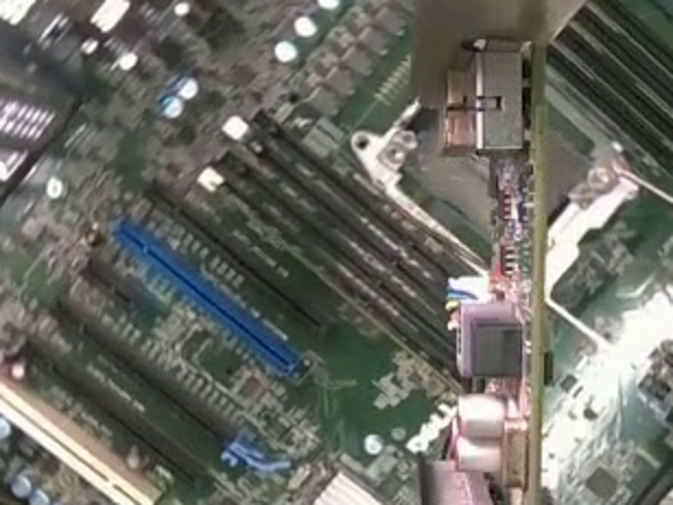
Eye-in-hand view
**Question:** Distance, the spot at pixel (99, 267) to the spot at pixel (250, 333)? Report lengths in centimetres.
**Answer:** 6.7

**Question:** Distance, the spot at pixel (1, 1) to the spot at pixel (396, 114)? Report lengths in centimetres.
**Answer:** 14.5

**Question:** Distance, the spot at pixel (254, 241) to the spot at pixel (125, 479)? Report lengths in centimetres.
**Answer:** 10.9

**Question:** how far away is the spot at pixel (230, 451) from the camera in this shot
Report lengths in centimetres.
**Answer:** 34.5

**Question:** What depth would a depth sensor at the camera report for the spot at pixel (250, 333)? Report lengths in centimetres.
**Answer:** 34.7

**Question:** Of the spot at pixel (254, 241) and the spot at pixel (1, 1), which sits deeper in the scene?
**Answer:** spot at pixel (254, 241)

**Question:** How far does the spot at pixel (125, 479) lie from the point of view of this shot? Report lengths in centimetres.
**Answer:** 34.9

